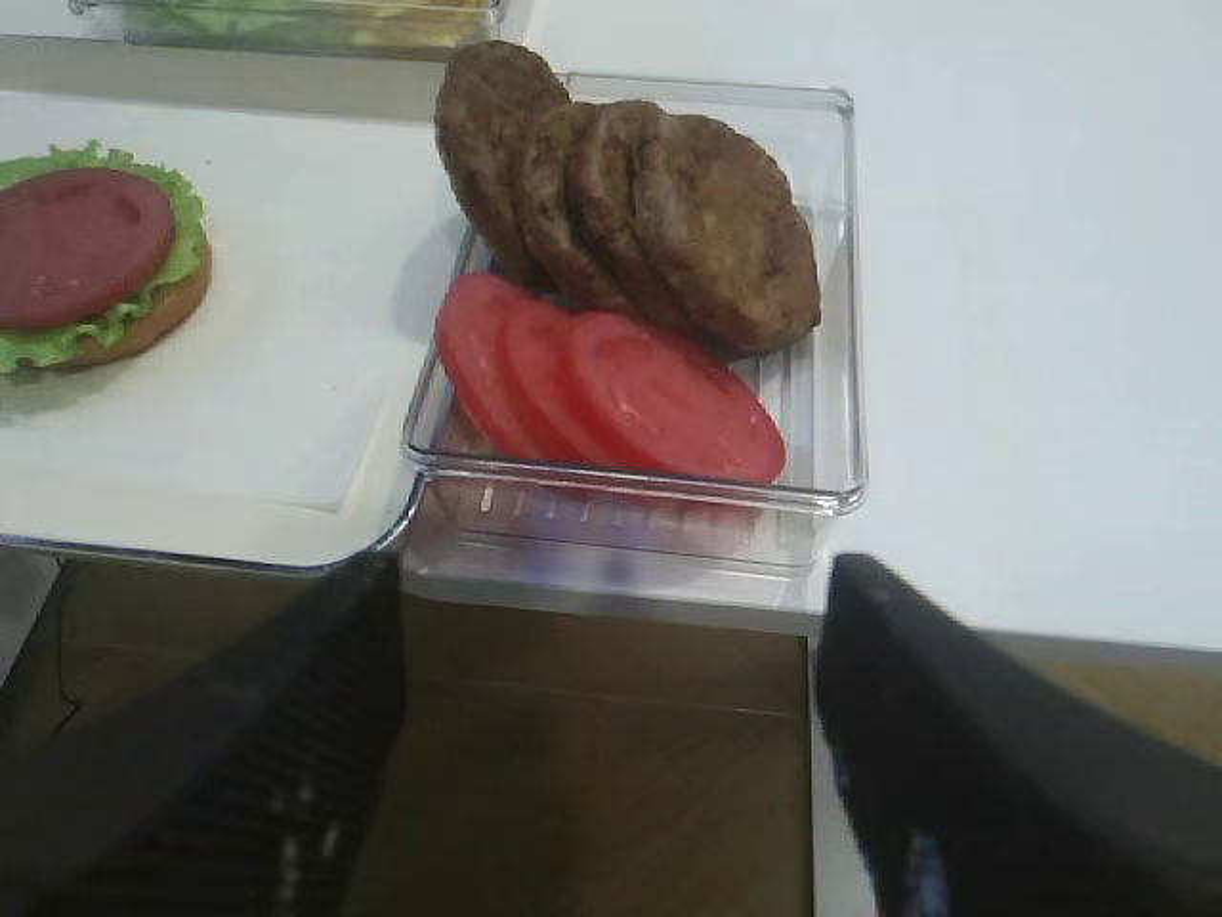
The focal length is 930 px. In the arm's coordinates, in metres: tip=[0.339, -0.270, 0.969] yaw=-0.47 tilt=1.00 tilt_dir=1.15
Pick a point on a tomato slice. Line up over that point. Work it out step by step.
Tomato slice: pixel (77, 245)
Going straight down, the gripper lands at: (651, 860)
Gap right in the picture ≈ -0.200 m
Gap up in the picture ≈ 0.197 m
Picture right, in the arm's axes = (cos(yaw), sin(yaw)) = (cos(-0.47), sin(-0.47)) = (0.892, -0.453)
Picture up, in the arm's axes = (-sin(yaw), cos(yaw)) = (0.453, 0.892)
Move = gap right × picture right + gap up × picture up = -0.200 × (0.892, -0.453) + 0.197 × (0.453, 0.892) = (-0.089, 0.266) m
New position = tip + move = (0.339, -0.270) + (-0.089, 0.266) = (0.250, -0.004) m
Distance to move = √((-0.089)² + 0.266²) = 0.280 m
Lined up to begin with (within 0.02 m)? 0.280 ≥ 0.02, so no
